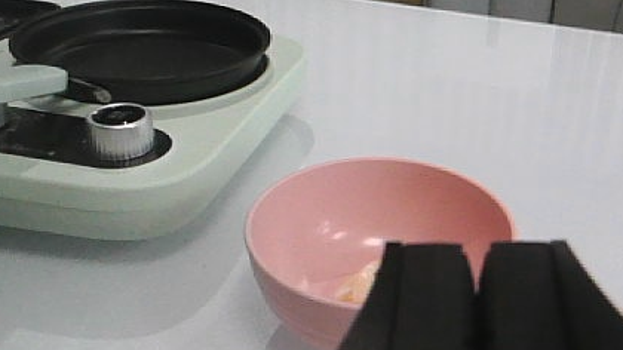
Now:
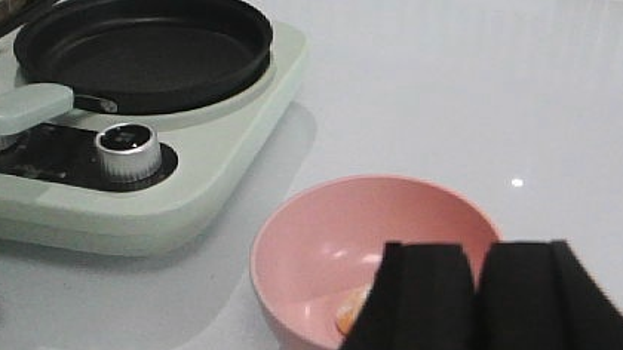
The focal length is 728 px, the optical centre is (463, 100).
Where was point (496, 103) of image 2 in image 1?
[496, 118]
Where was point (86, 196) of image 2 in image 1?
[75, 171]
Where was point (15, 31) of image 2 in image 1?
[11, 33]
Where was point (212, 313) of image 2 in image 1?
[203, 300]
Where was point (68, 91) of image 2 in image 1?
[62, 71]
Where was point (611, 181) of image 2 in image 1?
[618, 186]
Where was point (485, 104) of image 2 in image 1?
[486, 120]
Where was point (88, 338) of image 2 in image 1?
[69, 322]
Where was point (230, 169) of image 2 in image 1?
[226, 155]
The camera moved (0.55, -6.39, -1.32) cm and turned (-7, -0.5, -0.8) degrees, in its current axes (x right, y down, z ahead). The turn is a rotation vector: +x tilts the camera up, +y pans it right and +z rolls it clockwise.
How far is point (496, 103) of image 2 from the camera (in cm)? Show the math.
Match in image 1: (496, 118)
Lens distortion: small
With the camera's turn undone = (496, 118) rotated by (7, 0.5, 0.8) degrees = (503, 29)
Disparity in y = 29 - 103 = -74 px
Pixels from centre = 29 - 100 = -71 px
Depth = (focal length * move down - pixels from centre * move ahead) / disparity = (728 * (-6.39) - (-71) * (-1.32)) / (-74) = (-4651.92 - 93.72) / (-74) = -4745.64 / (-74) = 64.1 cm
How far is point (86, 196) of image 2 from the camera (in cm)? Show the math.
Match in image 1: (75, 171)
Lens distortion: small
With the camera's turn undone = (75, 171) rotated by (7, 0.5, 0.8) degrees = (84, 76)
Disparity in y = 76 - 196 = -120 px
Pixels from centre = 76 - 100 = -24 px
Depth = (focal length * move down - pixels from centre * move ahead) / disparity = (728 * (-6.39) - (-24) * (-1.32)) / (-120) = (-4651.92 - 31.68) / (-120) = -4683.6 / (-120) = 39.0 cm
